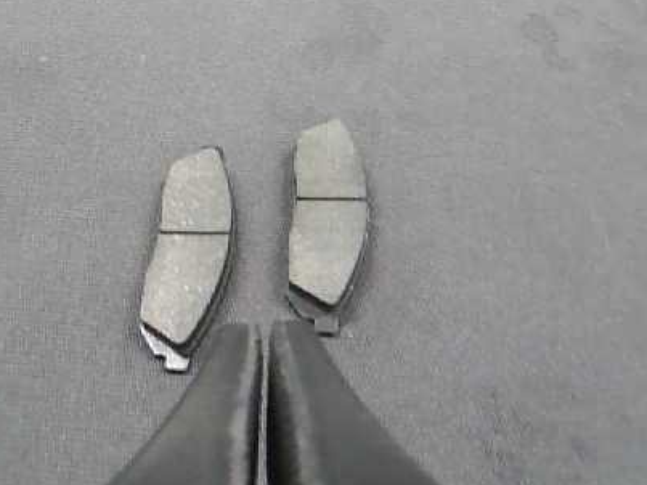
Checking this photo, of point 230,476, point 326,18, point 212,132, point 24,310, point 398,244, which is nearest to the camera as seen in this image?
point 230,476

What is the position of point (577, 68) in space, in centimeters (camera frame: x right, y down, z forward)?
(13.6, -9.4, 43.7)

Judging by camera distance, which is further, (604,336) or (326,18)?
(326,18)

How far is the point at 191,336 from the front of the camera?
1.105ft

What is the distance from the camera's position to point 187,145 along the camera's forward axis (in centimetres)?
40.1

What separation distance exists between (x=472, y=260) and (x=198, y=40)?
0.197 metres

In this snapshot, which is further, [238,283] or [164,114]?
[164,114]

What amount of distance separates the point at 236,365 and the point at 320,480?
0.105 ft

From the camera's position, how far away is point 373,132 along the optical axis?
16.12 inches

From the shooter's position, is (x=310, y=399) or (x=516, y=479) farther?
(x=516, y=479)

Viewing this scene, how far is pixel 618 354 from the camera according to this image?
351 millimetres

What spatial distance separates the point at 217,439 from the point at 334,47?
14.89 inches

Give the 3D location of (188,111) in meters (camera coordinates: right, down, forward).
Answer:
(-0.071, -0.069, 0.413)

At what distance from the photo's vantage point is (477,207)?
38.7cm

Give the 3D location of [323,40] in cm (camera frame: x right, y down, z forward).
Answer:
(0.0, -11.4, 44.4)

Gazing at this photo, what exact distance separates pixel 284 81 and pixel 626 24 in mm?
195

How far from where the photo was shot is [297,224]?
364mm

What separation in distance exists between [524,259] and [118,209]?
19.2cm

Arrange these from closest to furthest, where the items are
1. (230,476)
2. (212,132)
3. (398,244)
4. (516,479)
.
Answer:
(230,476)
(516,479)
(398,244)
(212,132)

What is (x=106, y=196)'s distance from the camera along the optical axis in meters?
0.384

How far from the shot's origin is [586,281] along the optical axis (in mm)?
368

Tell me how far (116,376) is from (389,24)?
24.9 cm

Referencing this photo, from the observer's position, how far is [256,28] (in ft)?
1.469
